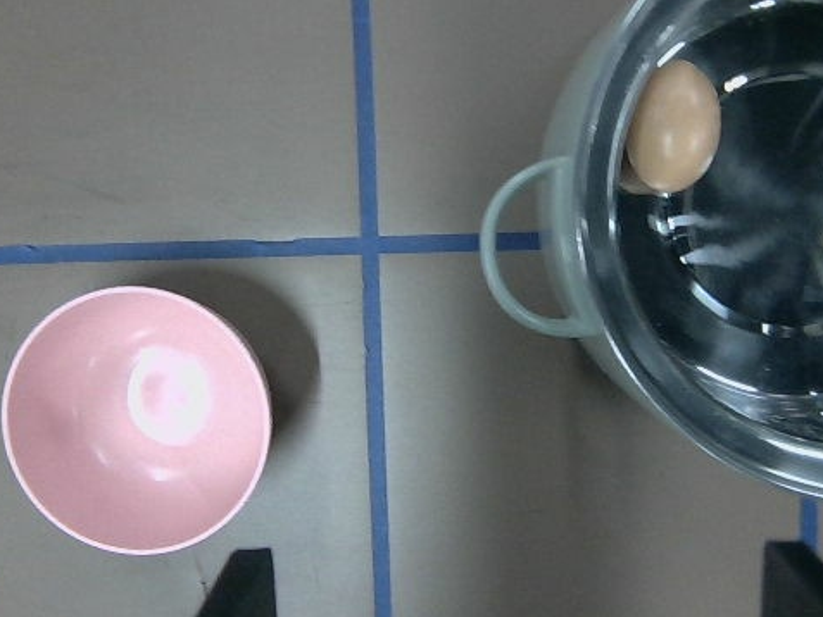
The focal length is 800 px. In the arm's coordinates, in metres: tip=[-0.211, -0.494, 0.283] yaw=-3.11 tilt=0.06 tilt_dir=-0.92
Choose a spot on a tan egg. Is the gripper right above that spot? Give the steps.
Tan egg: at (673, 135)
Spot straight below the gripper: (490, 350)
Offset right in the picture ≈ 0.081 m
Offset up in the picture ≈ 0.108 m
Picture right, in the arm's axes = (cos(yaw), sin(yaw)) = (cos(-3.11), sin(-3.11)) = (-1.000, -0.032)
Picture up, in the arm's axes = (-sin(yaw), cos(yaw)) = (0.032, -1.000)
Move = offset right · picture right + offset up · picture up = 0.081 · (-1.000, -0.032) + 0.108 · (0.032, -1.000) = (-0.078, -0.111) m
Goal = tip + move = (-0.211, -0.494) + (-0.078, -0.111) = (-0.289, -0.605) m
Length of the move = √((-0.078)² + (-0.111)²) = 0.136 m
Lined up (within 0.02 m)? 0.136 ≥ 0.02, so no
